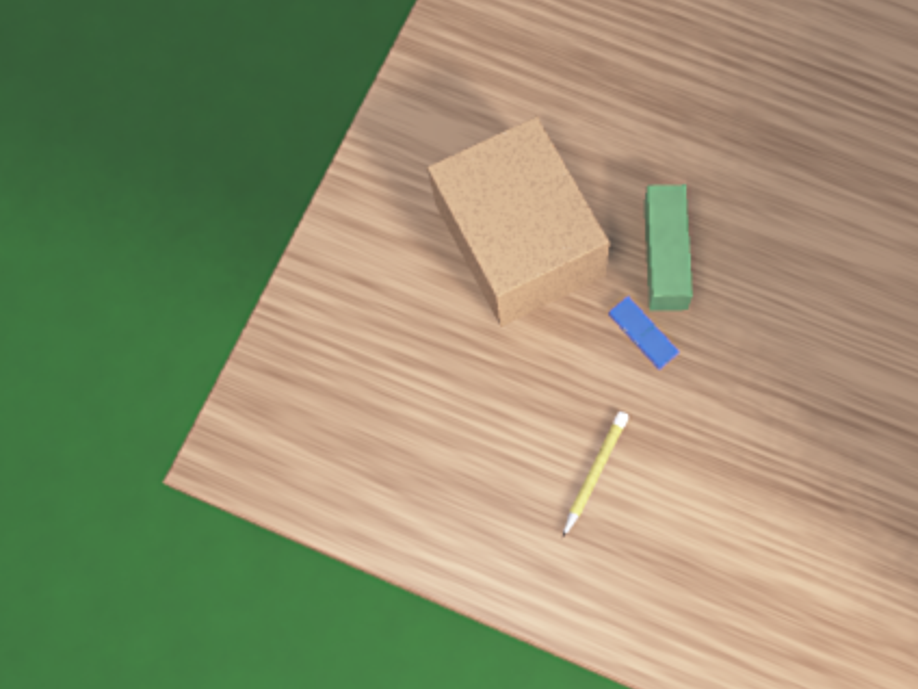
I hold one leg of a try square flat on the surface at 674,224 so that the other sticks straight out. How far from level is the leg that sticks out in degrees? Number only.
90
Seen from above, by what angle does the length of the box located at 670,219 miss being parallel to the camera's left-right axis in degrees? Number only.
90
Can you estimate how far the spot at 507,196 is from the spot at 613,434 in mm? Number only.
202
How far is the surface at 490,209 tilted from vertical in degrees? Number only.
90
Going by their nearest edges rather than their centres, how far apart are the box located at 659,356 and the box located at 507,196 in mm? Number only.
27
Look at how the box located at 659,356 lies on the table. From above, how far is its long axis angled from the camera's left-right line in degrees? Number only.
51
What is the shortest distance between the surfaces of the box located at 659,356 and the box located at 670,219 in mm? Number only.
7
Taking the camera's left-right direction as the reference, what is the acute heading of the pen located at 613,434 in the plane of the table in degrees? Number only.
62
